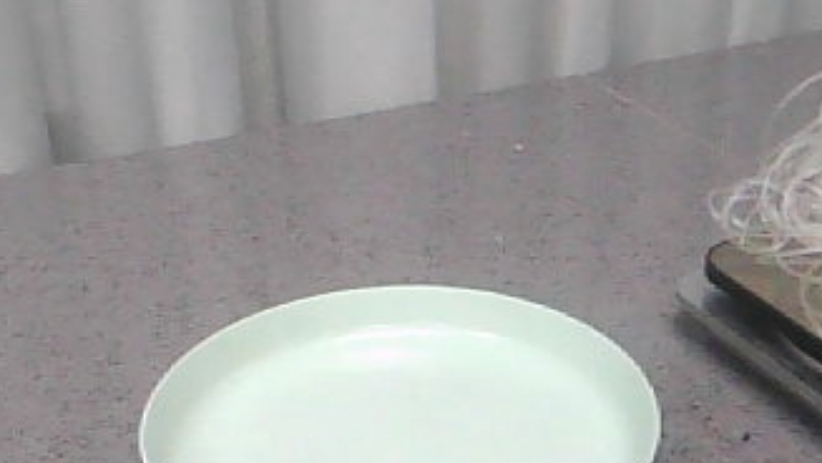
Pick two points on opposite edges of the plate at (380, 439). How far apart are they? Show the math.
Real span ≈ 17.9 cm
Edges: (142, 441), (657, 441)
Span in the image = 657 - 142 = 515 px
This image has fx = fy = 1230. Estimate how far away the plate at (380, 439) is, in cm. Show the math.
Distance = focal length * real span / span in the image = 1230 * 17.9 / 515 = 42.8 cm
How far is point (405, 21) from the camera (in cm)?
75.2
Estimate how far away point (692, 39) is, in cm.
85.7
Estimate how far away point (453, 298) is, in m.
0.511
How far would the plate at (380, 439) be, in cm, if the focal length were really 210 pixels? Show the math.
Distance = focal length * real span / span in the image = 210 * 17.9 / 515 = 7.3 cm
